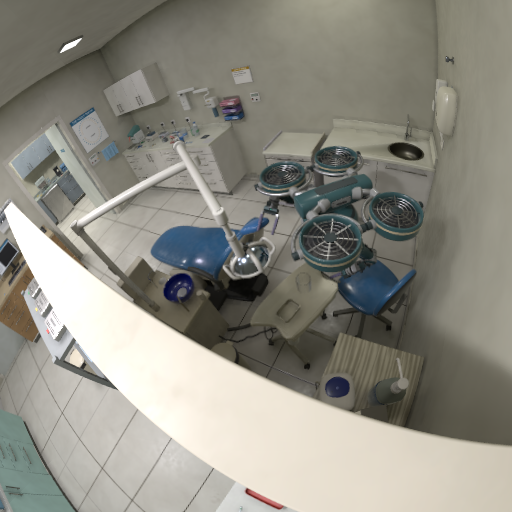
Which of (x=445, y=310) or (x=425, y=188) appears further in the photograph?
(x=425, y=188)

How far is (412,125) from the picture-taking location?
1.896 metres

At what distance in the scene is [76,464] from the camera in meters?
1.433

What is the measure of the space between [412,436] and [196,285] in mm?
2424

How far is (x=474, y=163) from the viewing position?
717mm

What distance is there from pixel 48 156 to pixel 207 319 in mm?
6386

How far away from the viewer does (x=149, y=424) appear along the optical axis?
1.704 m

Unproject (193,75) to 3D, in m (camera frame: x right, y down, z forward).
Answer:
(-0.812, -2.344, 2.564)

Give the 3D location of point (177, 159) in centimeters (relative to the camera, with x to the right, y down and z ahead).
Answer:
(-112.2, -137.9, 324.9)

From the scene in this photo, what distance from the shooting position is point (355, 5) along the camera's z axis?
4.024 ft

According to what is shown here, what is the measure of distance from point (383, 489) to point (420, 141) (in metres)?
2.715

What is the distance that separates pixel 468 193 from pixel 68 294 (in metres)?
1.352

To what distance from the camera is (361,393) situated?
91.3 cm

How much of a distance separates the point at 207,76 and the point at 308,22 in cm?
146.0

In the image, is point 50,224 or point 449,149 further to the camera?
point 50,224

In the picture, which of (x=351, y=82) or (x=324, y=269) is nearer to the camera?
(x=324, y=269)

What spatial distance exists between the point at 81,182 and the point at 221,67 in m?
3.444

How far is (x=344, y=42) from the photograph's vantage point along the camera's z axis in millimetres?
1583

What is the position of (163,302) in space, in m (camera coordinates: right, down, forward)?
(-0.709, 0.356, 1.792)

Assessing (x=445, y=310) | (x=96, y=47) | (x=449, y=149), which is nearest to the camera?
(x=445, y=310)

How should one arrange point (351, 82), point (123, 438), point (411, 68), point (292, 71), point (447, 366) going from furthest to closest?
1. point (292, 71)
2. point (351, 82)
3. point (123, 438)
4. point (411, 68)
5. point (447, 366)

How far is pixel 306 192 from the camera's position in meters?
1.058

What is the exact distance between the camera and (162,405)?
16.3cm
